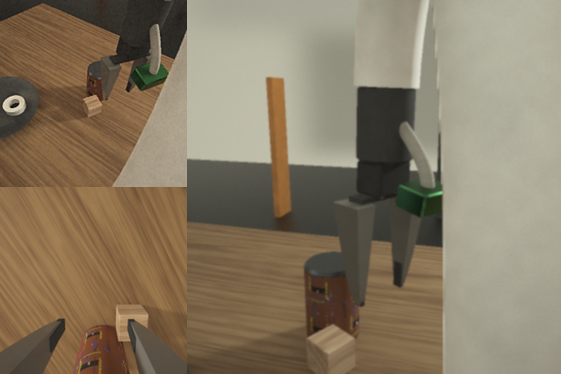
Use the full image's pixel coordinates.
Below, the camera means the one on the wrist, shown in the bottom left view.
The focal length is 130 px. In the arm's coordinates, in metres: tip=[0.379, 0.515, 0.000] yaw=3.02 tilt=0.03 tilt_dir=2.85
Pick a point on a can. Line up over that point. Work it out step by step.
Can: pixel (101, 353)
Where the gripper would land: (99, 297)
Gap right in the image ≈ 0.005 m
Gap up in the image ≈ -0.048 m
Image right, in the arm's axes = (cos(yaw), sin(yaw)) = (cos(3.02), sin(3.02)) = (-0.993, 0.121)
Image up, in the arm's axes = (-sin(yaw), cos(yaw)) = (-0.121, -0.993)
Move = gap right * image right + gap up * image up = 0.005 * (-0.993, 0.121) + (-0.048) * (-0.121, -0.993) = (0.001, 0.048) m
New position = tip + move = (0.379, 0.515) + (0.001, 0.048) = (0.380, 0.563) m
Length of the move = sqrt(0.001^2 + 0.048^2) = 0.048 m
Lined up before moving (within 0.02 m)? 0.048 >= 0.02, so no
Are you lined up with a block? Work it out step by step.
Block: pixel (129, 314)
Where the gripper would land: (99, 297)
Gap right in the image ≈ 0.045 m
Gap up in the image ≈ -0.013 m
Image right, in the arm's axes = (cos(yaw), sin(yaw)) = (cos(3.02), sin(3.02)) = (-0.993, 0.121)
Image up, in the arm's axes = (-sin(yaw), cos(yaw)) = (-0.121, -0.993)
Move = gap right * image right + gap up * image up = 0.045 * (-0.993, 0.121) + (-0.013) * (-0.121, -0.993) = (-0.043, 0.018) m
New position = tip + move = (0.379, 0.515) + (-0.043, 0.018) = (0.336, 0.533) m
Length of the move = sqrt((-0.043)^2 + 0.018^2) = 0.047 m
Lined up (within 0.02 m)? 0.047 >= 0.02, so no
